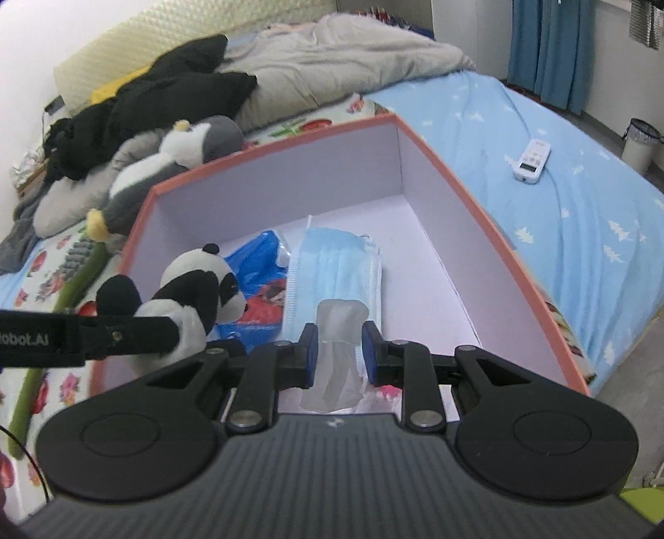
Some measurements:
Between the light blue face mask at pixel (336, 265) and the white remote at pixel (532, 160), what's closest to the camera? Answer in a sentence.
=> Comparing how far the light blue face mask at pixel (336, 265) and the white remote at pixel (532, 160) are from the camera, the nearer is the light blue face mask.
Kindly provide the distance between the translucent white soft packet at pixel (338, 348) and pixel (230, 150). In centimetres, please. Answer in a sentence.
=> The translucent white soft packet at pixel (338, 348) and pixel (230, 150) are 43.6 cm apart.
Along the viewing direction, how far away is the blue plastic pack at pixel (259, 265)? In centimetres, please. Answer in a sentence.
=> The depth of the blue plastic pack at pixel (259, 265) is 31.8 cm.
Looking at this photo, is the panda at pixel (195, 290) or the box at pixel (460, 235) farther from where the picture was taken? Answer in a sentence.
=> Out of the panda at pixel (195, 290) and the box at pixel (460, 235), the one further from the camera is the box.
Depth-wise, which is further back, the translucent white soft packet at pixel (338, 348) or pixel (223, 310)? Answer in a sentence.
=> Of the translucent white soft packet at pixel (338, 348) and pixel (223, 310), the camera is farther from pixel (223, 310).
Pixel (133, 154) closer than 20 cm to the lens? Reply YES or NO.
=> NO
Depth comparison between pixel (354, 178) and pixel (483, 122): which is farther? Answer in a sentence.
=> Comparing how far pixel (354, 178) and pixel (483, 122) are from the camera, the farther is pixel (483, 122).
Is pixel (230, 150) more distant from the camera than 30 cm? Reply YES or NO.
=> YES
